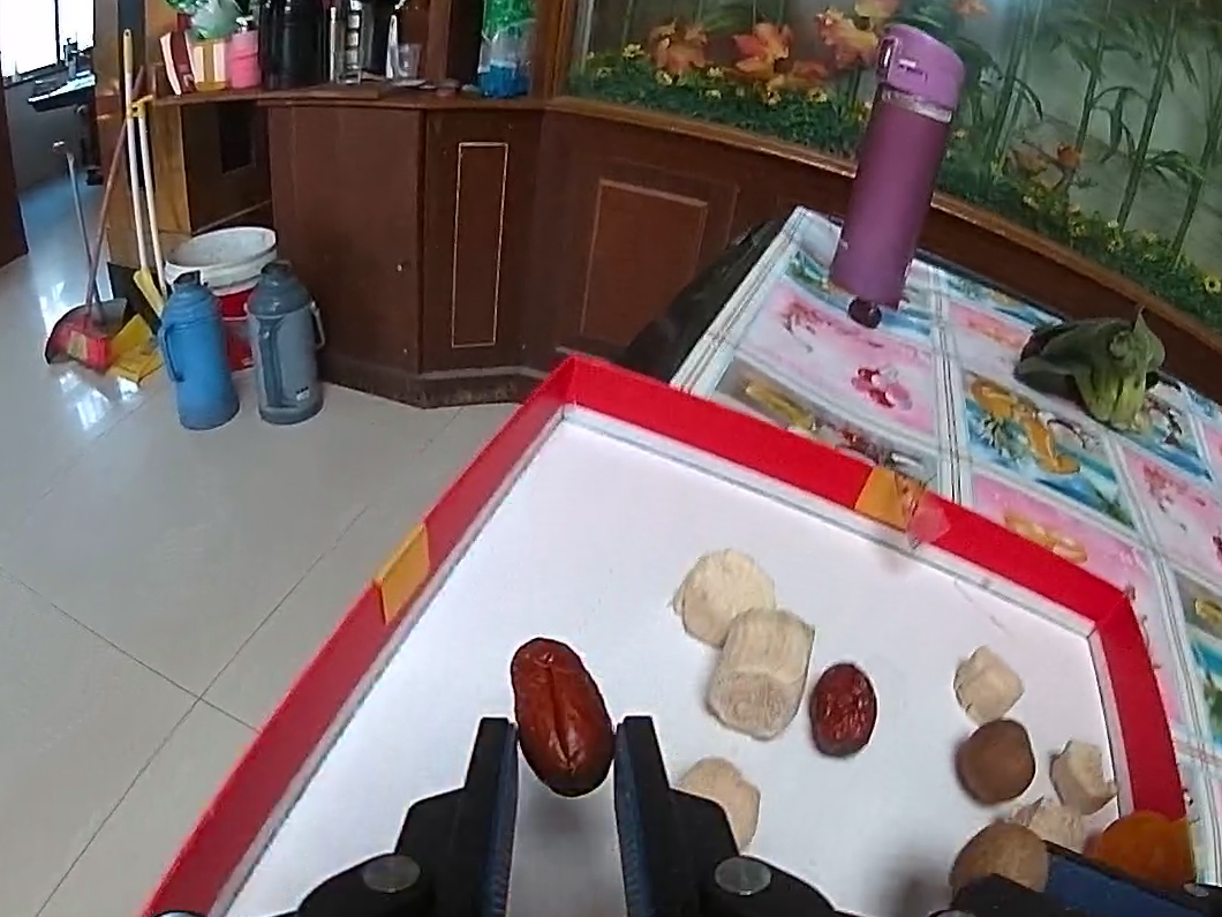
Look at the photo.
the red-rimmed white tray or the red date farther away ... The red-rimmed white tray.
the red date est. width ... 1.6 cm.
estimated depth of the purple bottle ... 41.4 cm.
